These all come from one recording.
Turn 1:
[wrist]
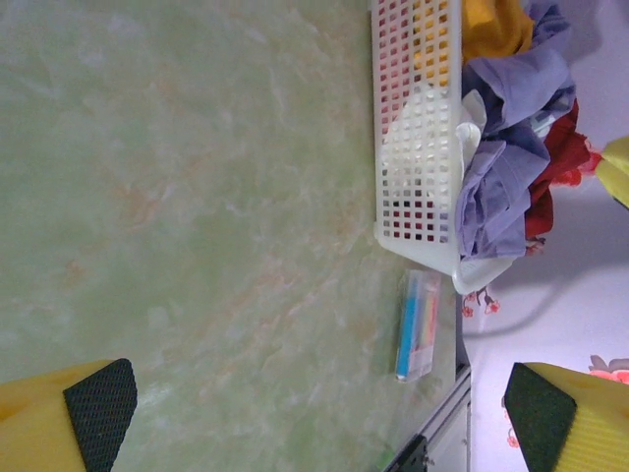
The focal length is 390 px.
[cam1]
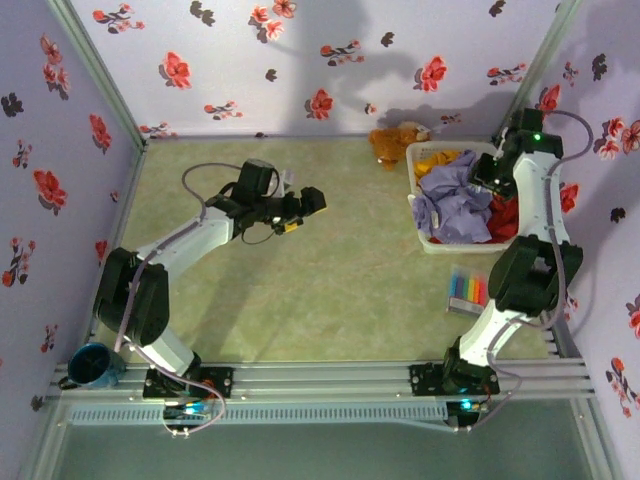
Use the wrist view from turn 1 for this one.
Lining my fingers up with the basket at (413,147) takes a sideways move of 8.6 centimeters right.
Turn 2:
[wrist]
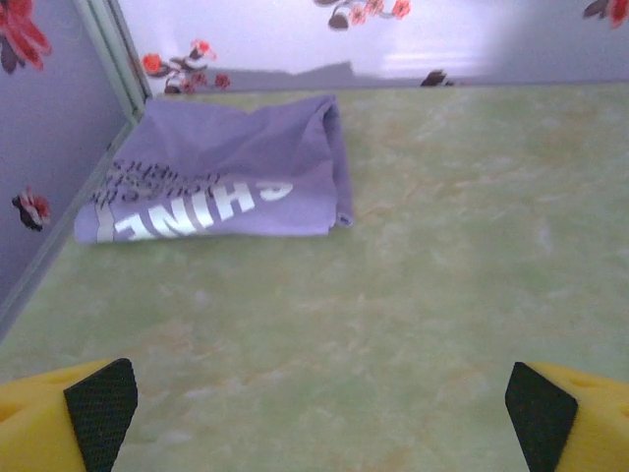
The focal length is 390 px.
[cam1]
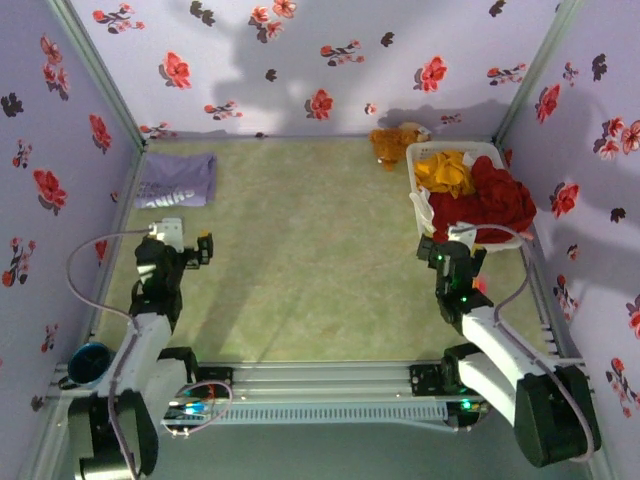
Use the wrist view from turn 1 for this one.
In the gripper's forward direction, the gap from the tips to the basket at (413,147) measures 29.0 centimeters.
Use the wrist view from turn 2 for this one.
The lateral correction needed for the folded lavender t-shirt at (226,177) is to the left.
